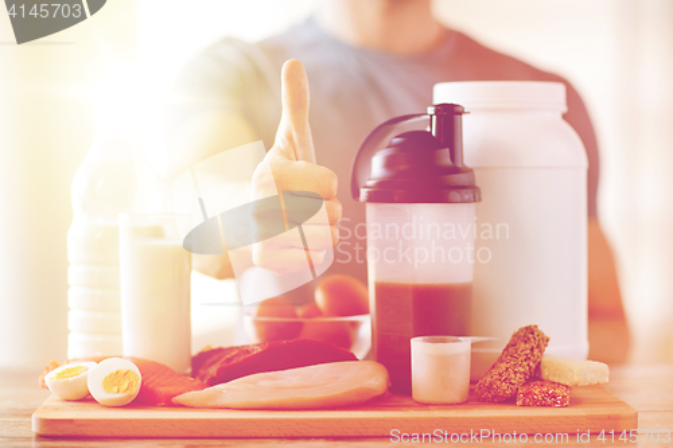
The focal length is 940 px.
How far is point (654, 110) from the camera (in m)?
1.003
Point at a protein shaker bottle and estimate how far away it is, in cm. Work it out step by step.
Location: (416, 233)
Edge pixels: (408, 392), (419, 115)
Span in the image = sqrt((419 - 408)^2 + (392 - 115)^2) = 277 px
True span: about 22.4 cm
Distance from the camera = focal length * true span / span in the image = 940 * 22.4 / 277 = 76.0 cm
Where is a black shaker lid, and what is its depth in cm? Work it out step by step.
Location: (420, 164)
Edge pixels: (354, 191), (462, 148)
Span in the image = sqrt((462 - 354)^2 + (191 - 148)^2) = 116 px
True span: about 9.2 cm
Distance from the camera = focal length * true span / span in the image = 940 * 9.2 / 116 = 74.6 cm
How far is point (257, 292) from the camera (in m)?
0.893
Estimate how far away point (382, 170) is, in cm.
75.9
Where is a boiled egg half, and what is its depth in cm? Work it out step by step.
Location: (115, 382)
Edge pixels: (89, 390), (139, 374)
Span in the image = sqrt((139 - 89)^2 + (390 - 374)^2) = 52 px
True span: about 4.0 cm
Distance from the camera = focal length * true span / span in the image = 940 * 4.0 / 52 = 72.3 cm
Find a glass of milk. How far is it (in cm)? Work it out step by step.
Location: (155, 289)
Edge pixels: (148, 214), (163, 363)
Span in the image = sqrt((163 - 148)^2 + (363 - 214)^2) = 150 px
True span: about 12.9 cm
Distance from the camera = focal length * true span / span in the image = 940 * 12.9 / 150 = 80.8 cm
